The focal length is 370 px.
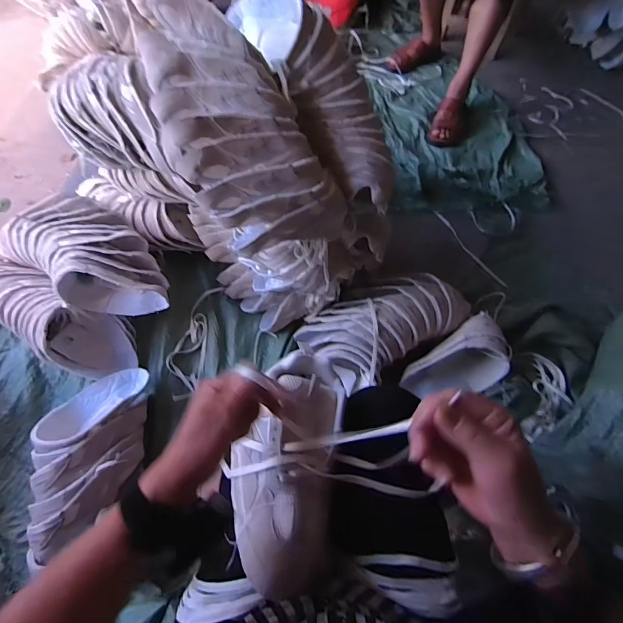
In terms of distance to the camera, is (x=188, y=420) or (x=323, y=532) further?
(x=323, y=532)

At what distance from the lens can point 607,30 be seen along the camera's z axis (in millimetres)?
1508

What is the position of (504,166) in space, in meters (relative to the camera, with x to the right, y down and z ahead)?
(0.684, -0.518, 1.307)

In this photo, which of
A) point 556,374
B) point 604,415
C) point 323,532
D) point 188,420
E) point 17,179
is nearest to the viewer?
point 188,420

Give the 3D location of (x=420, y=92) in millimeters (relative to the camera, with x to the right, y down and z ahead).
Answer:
(444, -897, 1472)

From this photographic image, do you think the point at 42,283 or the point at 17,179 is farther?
the point at 17,179

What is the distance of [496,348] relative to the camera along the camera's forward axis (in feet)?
2.742

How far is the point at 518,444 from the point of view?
0.279 meters

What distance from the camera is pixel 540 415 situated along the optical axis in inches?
33.69

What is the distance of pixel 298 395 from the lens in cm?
44.8

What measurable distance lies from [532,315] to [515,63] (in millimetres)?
1206

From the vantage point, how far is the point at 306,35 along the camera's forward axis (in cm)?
59.4

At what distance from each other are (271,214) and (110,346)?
560mm

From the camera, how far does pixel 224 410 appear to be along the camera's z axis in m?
0.329

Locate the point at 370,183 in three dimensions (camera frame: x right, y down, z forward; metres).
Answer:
(0.110, -0.243, 0.683)

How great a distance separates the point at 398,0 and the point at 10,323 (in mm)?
2124

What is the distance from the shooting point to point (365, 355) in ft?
2.693

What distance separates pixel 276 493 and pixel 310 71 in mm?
666

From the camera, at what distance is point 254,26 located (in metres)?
0.714

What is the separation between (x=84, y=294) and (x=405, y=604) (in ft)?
2.812

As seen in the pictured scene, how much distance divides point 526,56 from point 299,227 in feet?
5.124

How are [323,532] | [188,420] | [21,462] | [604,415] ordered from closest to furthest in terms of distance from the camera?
[188,420], [323,532], [604,415], [21,462]

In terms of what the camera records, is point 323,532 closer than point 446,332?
Yes
